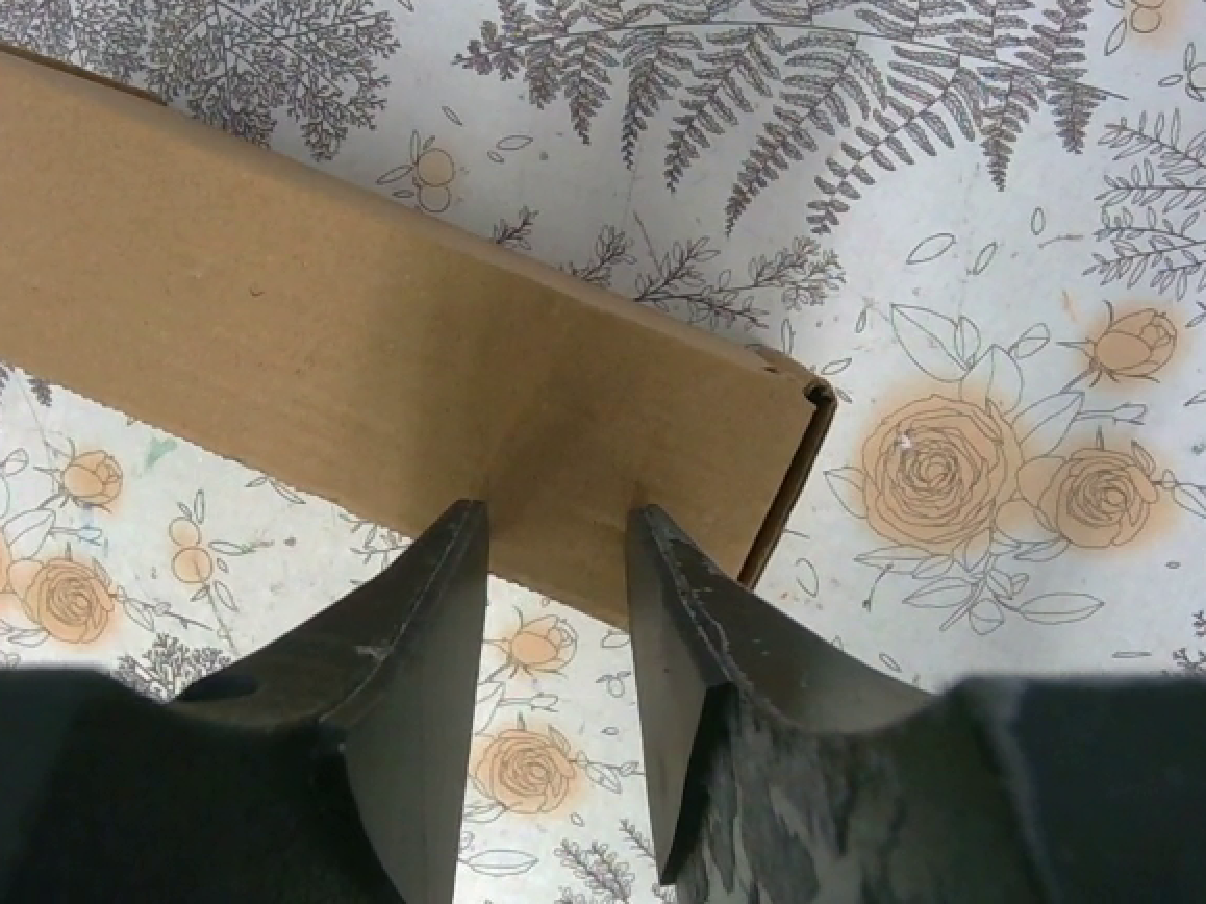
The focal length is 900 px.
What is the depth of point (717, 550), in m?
0.15
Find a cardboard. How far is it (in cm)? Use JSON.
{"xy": [261, 309], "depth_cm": 15.2}
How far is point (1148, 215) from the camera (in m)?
0.22
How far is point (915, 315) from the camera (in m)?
0.23
